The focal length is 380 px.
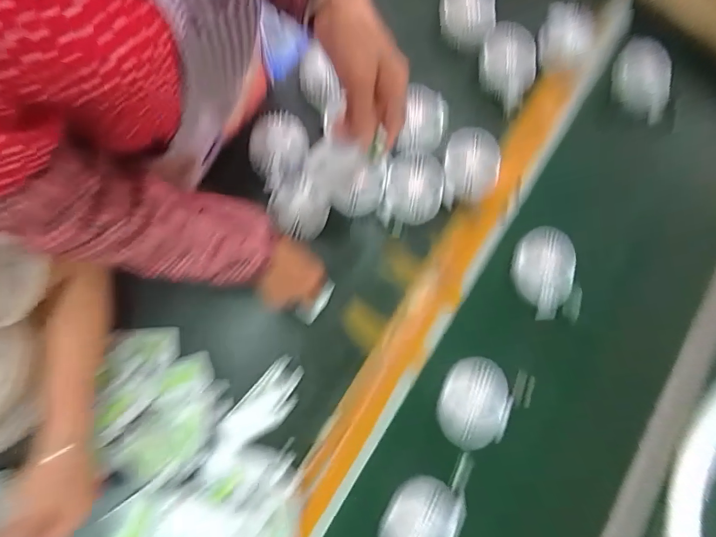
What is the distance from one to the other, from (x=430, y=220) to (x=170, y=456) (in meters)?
0.49

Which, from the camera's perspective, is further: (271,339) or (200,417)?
(271,339)

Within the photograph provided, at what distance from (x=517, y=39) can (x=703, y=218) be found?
1.823 ft

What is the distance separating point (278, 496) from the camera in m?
0.51

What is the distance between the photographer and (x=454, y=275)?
592mm

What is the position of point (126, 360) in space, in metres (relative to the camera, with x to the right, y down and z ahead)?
(-0.303, 0.120, 0.501)

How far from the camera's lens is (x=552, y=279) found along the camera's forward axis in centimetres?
59.3

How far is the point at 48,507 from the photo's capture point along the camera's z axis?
16.33 inches

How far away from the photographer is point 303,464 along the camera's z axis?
0.53 meters

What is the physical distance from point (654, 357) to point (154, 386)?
2.994 feet

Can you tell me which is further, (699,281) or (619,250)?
(619,250)

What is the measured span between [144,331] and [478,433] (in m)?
0.48

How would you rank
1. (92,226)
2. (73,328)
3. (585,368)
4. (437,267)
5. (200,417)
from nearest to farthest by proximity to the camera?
(92,226) < (73,328) < (200,417) < (437,267) < (585,368)

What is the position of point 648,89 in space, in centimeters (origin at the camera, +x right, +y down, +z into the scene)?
(54.0, -33.2, 71.1)

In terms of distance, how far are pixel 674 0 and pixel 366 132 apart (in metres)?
1.37

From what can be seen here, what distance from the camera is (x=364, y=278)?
1.958ft

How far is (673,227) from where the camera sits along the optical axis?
886 millimetres

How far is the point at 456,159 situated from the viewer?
61.1 centimetres

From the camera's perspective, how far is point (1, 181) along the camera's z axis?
22.7 centimetres

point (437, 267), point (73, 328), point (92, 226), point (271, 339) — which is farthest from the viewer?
point (271, 339)

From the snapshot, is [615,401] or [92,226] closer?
[92,226]

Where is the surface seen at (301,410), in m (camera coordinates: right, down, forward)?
(-0.082, 0.206, 0.553)

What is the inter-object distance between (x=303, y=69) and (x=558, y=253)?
0.49 meters
